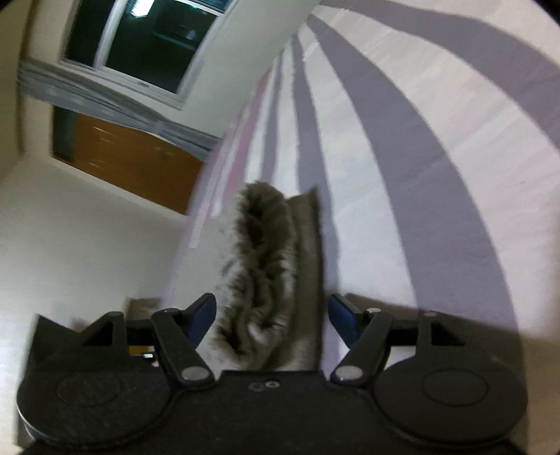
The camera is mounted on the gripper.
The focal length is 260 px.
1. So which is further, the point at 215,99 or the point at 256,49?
point at 215,99
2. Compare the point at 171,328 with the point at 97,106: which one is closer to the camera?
point at 171,328
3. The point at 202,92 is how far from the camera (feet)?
5.4
